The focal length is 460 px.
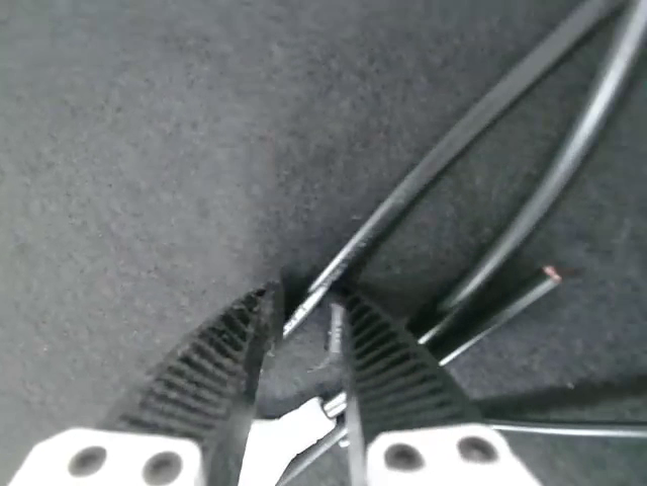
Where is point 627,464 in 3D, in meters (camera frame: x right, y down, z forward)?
(0.075, 0.055, 0.111)

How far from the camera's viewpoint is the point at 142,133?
0.121m

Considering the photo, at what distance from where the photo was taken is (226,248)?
0.126m

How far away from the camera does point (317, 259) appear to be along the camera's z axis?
119 millimetres

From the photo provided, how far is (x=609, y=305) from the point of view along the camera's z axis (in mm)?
101

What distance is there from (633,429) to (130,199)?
140mm

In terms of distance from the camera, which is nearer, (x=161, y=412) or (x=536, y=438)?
(x=161, y=412)

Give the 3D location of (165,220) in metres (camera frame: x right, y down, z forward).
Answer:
(-0.043, -0.004, 0.129)

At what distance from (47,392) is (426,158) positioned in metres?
0.159

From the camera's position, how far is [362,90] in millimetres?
102

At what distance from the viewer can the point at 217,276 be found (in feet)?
0.427

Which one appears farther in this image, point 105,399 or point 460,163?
point 105,399

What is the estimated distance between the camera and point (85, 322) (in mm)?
151

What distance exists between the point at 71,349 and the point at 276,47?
12.3 cm

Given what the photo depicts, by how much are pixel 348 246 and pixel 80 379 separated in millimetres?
112

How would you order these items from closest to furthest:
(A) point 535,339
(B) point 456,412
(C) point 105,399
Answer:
(B) point 456,412
(A) point 535,339
(C) point 105,399

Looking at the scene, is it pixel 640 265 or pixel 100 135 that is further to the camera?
pixel 100 135

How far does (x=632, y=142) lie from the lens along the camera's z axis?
90mm

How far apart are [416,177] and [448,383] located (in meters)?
0.044

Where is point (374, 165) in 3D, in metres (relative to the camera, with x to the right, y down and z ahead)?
(0.013, -0.016, 0.107)

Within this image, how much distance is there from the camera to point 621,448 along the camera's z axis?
110 millimetres

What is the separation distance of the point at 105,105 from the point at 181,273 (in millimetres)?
50

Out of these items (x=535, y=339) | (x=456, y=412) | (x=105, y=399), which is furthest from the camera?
(x=105, y=399)
